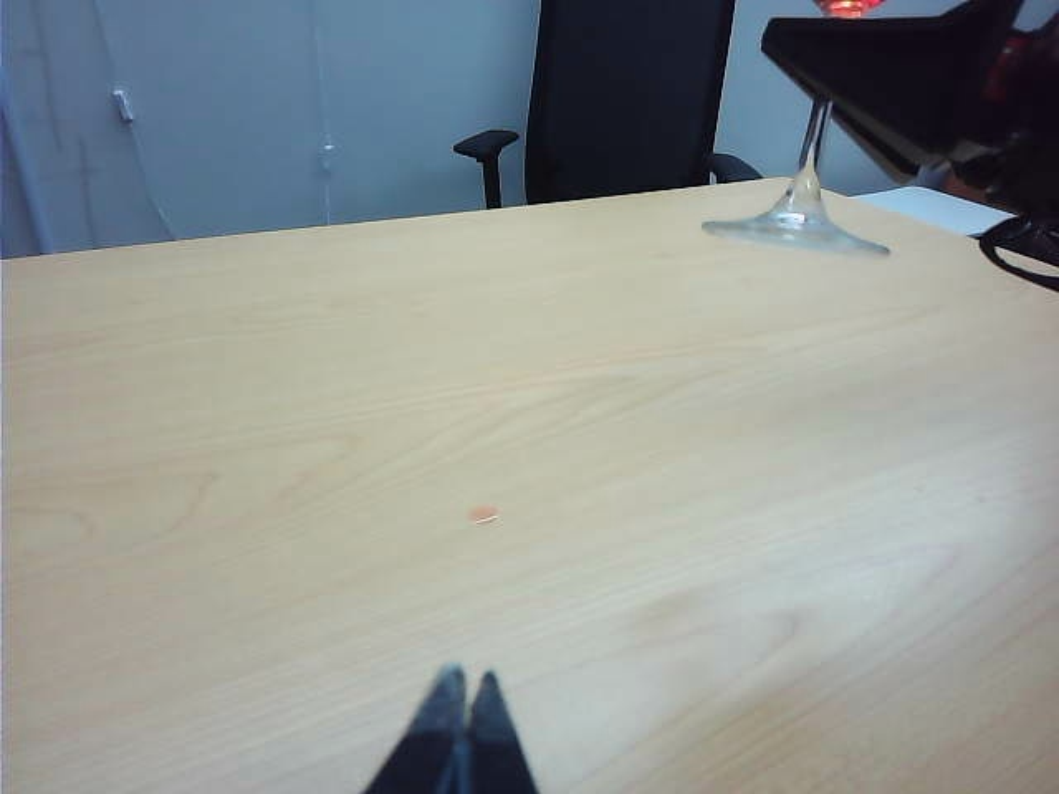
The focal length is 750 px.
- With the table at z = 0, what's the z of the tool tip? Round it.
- 0.15 m
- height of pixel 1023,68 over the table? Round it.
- 0.21 m
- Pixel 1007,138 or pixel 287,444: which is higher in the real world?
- Pixel 1007,138
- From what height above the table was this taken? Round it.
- 0.23 m
